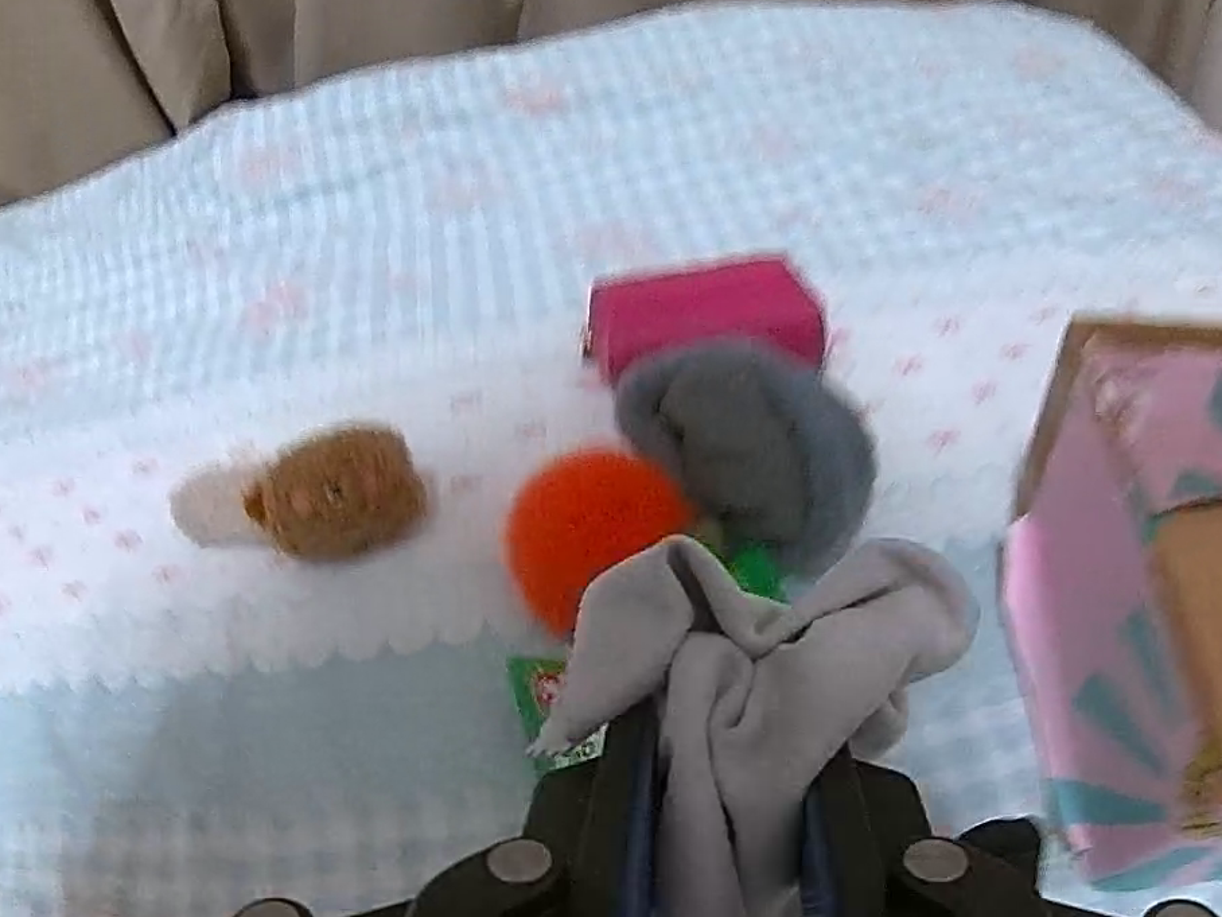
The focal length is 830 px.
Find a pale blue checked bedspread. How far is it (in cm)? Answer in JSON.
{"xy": [174, 730], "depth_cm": 25.7}
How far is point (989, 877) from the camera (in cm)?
7.2
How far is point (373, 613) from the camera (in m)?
0.297
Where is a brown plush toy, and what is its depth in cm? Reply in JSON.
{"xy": [338, 493], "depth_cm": 30.6}
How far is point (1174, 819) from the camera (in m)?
0.177
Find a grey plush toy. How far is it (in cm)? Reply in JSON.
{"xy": [757, 439], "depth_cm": 28.1}
